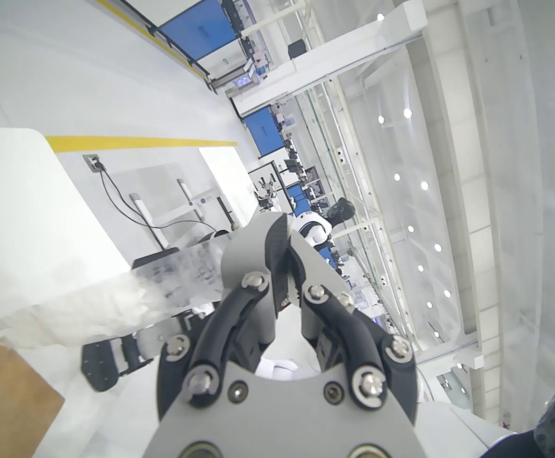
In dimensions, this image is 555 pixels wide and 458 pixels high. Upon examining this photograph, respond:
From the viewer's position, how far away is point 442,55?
3304 mm

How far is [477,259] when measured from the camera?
4101mm

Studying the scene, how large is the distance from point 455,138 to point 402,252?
3.532m

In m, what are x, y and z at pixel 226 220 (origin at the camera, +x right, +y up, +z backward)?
(-0.666, 0.113, -2.997)

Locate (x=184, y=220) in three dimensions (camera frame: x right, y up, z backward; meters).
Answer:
(-0.849, 0.075, -2.102)

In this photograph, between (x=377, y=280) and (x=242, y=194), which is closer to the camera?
(x=242, y=194)

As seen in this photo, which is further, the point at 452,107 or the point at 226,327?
the point at 452,107

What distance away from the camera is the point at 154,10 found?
2.533m

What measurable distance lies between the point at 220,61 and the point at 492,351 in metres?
8.355

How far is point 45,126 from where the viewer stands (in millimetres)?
1214

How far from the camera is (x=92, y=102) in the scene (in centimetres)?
161.7

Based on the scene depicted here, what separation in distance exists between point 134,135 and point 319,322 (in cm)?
237.0

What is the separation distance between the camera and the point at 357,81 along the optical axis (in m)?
5.396

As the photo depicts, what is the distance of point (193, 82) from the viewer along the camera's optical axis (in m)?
3.798

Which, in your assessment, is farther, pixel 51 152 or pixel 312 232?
pixel 312 232

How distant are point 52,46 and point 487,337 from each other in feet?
25.054

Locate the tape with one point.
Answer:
(142,286)

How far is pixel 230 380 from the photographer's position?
61mm
